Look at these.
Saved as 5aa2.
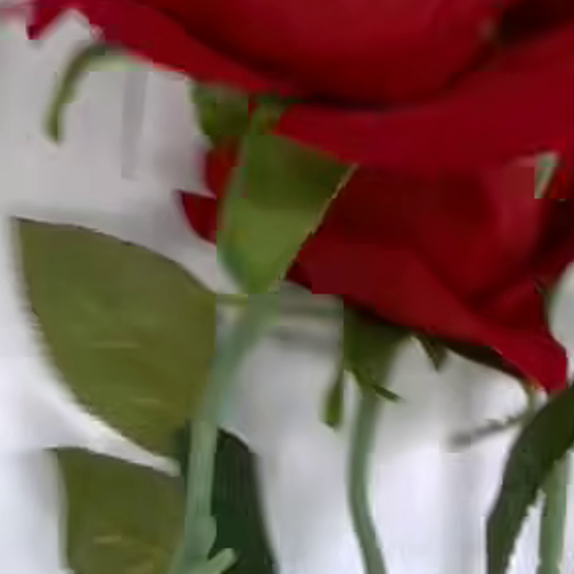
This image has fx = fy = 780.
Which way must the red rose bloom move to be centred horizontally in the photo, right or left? Left.
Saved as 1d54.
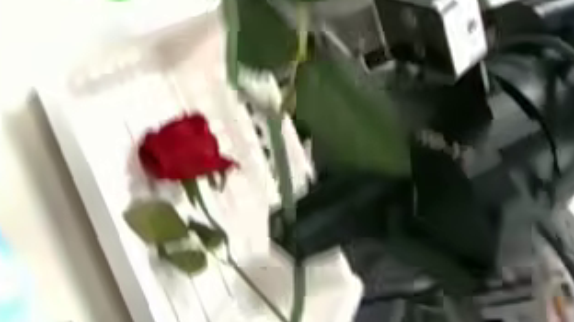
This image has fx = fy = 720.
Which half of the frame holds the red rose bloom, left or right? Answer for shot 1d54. Left.
